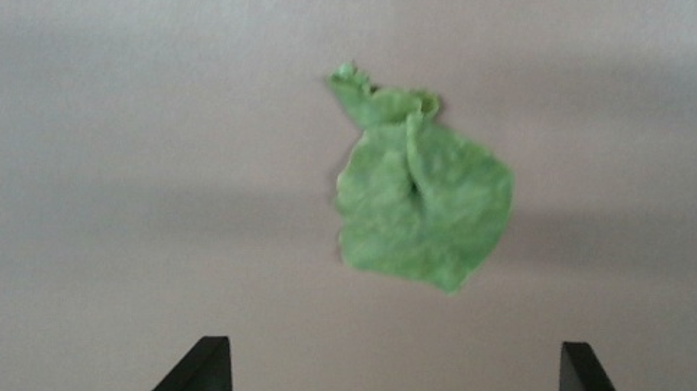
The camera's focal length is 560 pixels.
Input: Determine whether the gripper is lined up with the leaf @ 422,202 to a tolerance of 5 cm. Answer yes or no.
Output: yes
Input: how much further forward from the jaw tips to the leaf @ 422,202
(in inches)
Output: 6.1
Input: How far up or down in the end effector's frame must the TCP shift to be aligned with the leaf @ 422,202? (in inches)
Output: up 0.9
